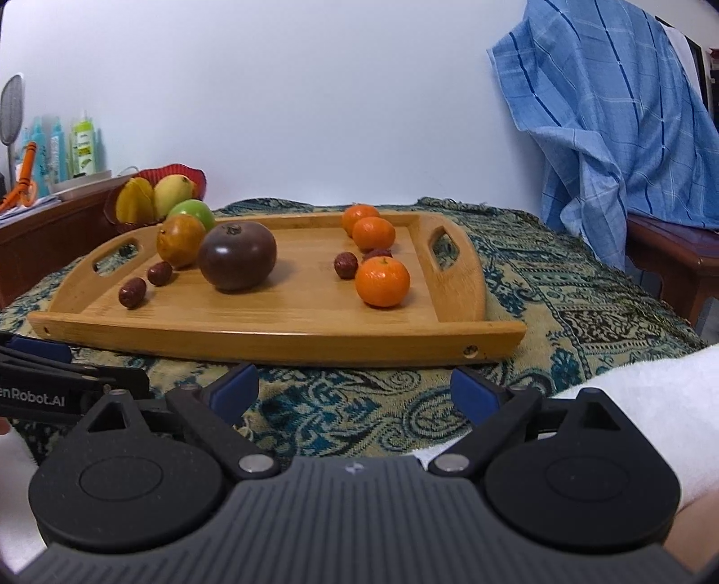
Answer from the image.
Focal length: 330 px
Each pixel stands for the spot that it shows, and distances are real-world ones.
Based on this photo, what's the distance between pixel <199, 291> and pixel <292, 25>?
27 in
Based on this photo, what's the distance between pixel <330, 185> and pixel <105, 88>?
30 in
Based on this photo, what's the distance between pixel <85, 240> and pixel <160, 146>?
14 in
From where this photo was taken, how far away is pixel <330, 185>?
29 in
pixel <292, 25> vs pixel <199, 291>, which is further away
Pixel <292, 25>
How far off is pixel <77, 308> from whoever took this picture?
9 in
